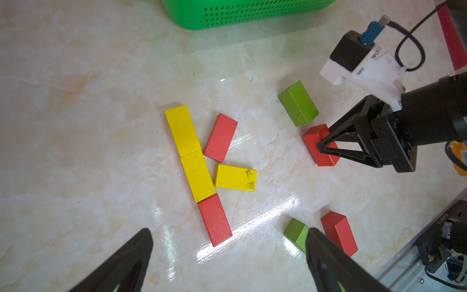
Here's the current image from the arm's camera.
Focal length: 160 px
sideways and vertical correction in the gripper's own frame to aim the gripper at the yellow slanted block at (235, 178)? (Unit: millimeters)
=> right 7 / down 58
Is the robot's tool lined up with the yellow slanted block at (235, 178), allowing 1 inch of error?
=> Nope.
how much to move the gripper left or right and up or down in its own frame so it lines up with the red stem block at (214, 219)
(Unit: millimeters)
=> left 21 / down 97
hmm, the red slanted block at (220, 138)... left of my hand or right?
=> left
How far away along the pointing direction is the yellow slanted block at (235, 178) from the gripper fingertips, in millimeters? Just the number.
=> 123
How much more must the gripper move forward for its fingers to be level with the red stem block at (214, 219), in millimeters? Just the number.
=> 90
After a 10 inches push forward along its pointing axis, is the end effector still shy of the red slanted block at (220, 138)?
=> Nope.
